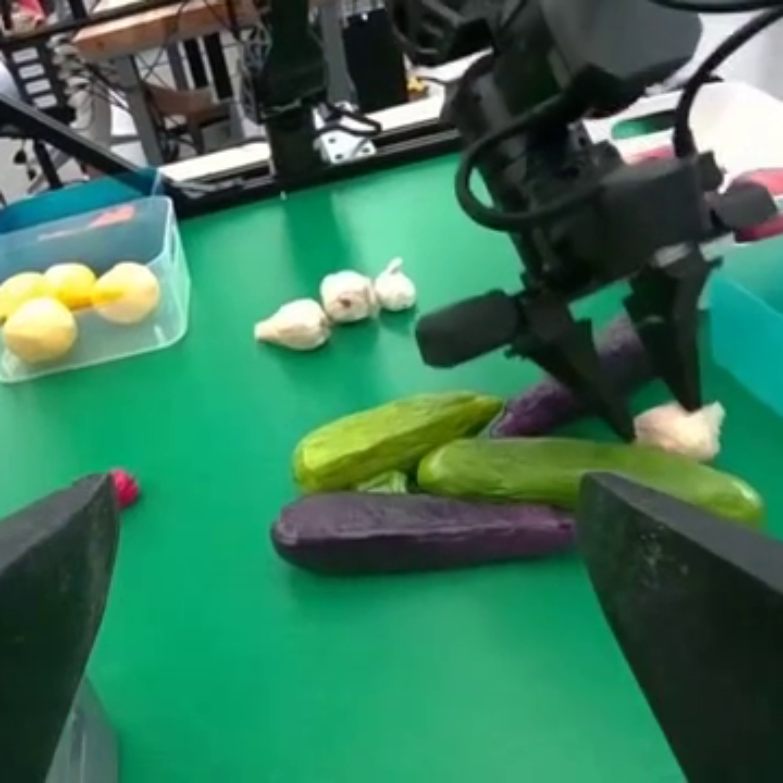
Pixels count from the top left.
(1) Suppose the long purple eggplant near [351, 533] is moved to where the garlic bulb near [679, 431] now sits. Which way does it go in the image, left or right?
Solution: right
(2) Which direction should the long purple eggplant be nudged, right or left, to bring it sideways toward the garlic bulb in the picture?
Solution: right
